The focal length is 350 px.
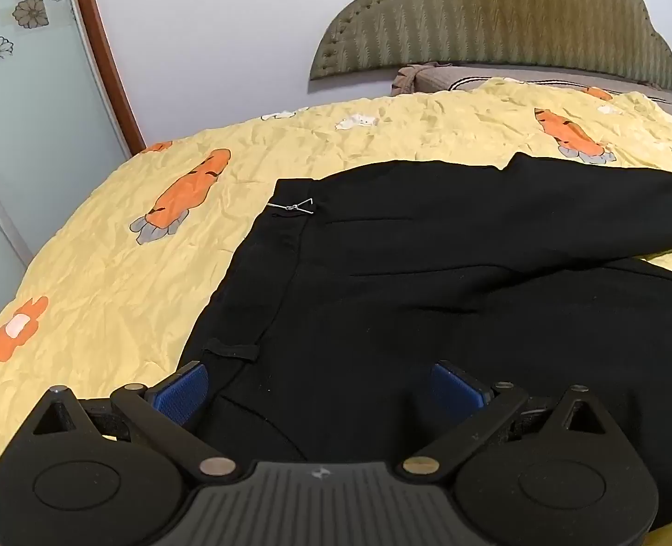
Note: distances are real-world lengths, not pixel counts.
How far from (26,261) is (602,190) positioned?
110.4cm

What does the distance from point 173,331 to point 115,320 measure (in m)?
0.074

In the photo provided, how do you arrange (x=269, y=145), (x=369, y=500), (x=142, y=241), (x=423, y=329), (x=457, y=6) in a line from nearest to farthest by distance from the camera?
(x=369, y=500) → (x=423, y=329) → (x=142, y=241) → (x=269, y=145) → (x=457, y=6)

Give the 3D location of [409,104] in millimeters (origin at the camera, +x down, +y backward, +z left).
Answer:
(-304, -567, -134)

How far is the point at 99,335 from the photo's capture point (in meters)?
0.246

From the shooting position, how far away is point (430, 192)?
1.051 ft

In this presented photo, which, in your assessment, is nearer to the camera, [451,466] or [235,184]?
[451,466]

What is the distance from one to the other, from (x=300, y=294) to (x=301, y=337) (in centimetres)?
3.8

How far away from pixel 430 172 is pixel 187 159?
404 millimetres

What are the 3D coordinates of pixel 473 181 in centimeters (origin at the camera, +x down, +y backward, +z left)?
(-9.4, -32.8, -14.1)

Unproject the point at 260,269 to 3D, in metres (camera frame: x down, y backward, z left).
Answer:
(-0.003, -0.268, 0.059)

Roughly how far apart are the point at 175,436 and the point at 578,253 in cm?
25.9

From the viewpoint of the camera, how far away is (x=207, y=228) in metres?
0.344

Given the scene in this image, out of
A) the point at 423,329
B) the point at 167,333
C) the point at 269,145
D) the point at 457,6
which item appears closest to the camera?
the point at 423,329

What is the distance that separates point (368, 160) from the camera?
15.98 inches

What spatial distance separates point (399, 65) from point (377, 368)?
1238 mm

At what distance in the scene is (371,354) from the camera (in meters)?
0.195

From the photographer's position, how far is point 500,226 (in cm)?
24.8

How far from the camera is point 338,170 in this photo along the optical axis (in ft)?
1.305

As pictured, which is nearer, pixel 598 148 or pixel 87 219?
pixel 598 148

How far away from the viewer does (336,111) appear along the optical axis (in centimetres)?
58.2

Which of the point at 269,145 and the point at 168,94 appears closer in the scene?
the point at 269,145

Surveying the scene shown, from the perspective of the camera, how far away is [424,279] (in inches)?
8.87
